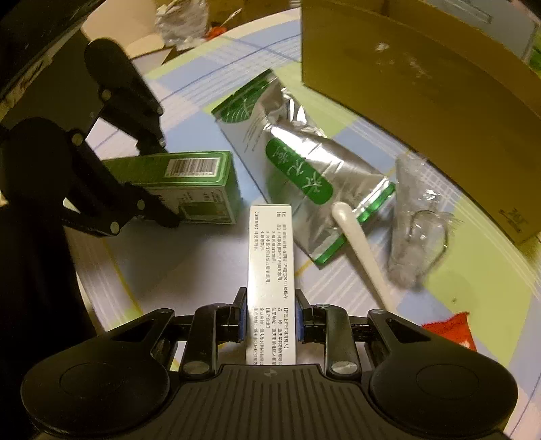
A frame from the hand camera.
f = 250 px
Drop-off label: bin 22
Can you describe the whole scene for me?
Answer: Several small items, including a shiny packet, a pale stick and something clear and plastic-looking, are scattered on a table covered in pastel squares. A brown cardboard box stands at the upper right, and black gripper parts fill the left side and the bottom of the view.
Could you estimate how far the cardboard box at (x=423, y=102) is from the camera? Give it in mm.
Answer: Somewhere near 179 mm.
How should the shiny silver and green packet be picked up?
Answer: Pinch it gently by an edge so that it isn't crushed.
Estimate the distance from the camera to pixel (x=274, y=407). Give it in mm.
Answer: Pixel (x=274, y=407) sits about 44 mm away.
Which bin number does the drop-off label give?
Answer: Bin 22
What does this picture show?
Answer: A black robotic gripper is over a table with a checked pattern, where a silver and green packet, a small green carton, a pale stick and other small items lie near a cardboard box.
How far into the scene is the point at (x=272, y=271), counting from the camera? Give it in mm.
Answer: Approximately 123 mm.
